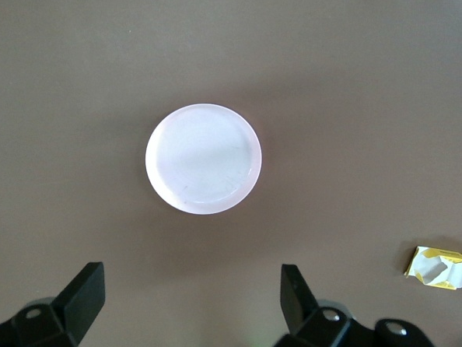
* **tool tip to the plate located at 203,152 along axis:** 0.33 m
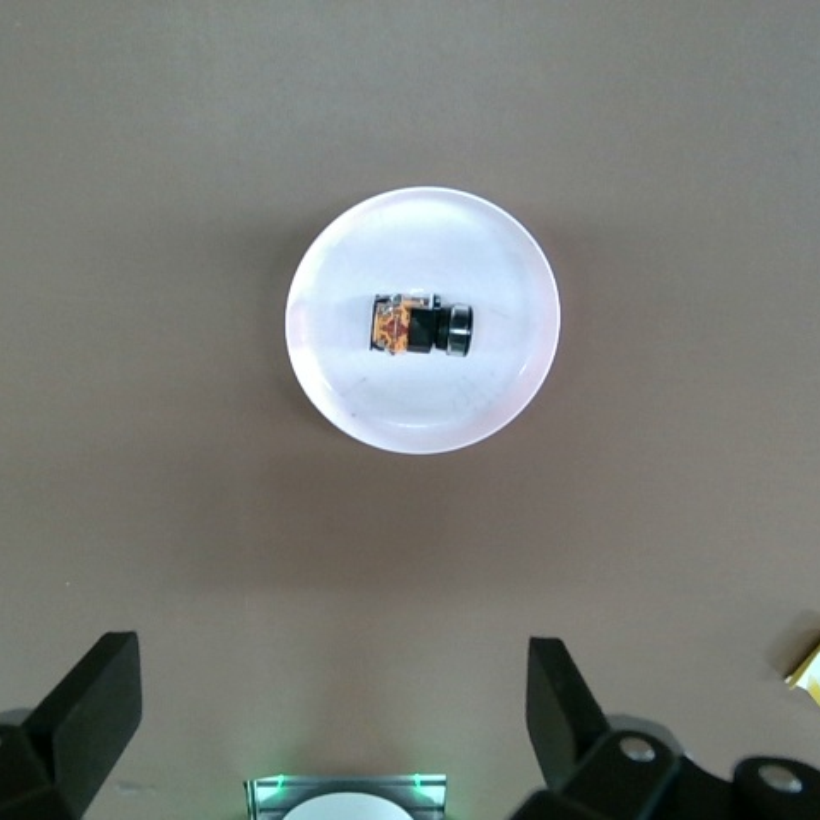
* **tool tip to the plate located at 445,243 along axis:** 0.29 m
